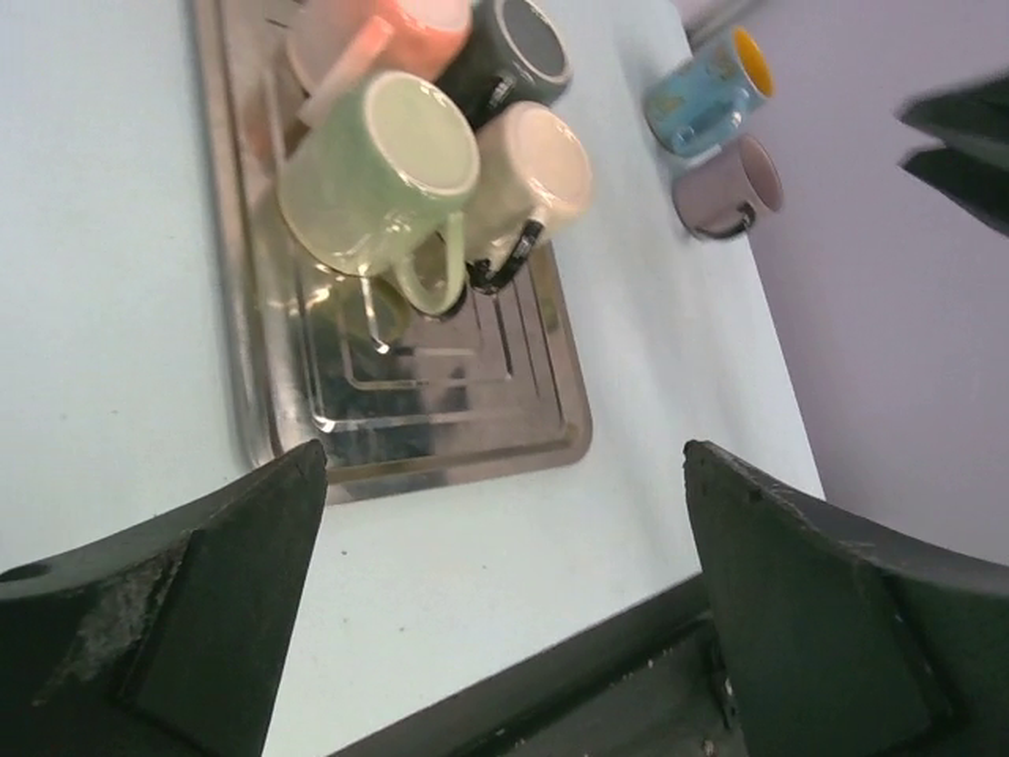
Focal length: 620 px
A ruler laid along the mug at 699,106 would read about 5.5 inches.
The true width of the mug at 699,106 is 3.7 inches.
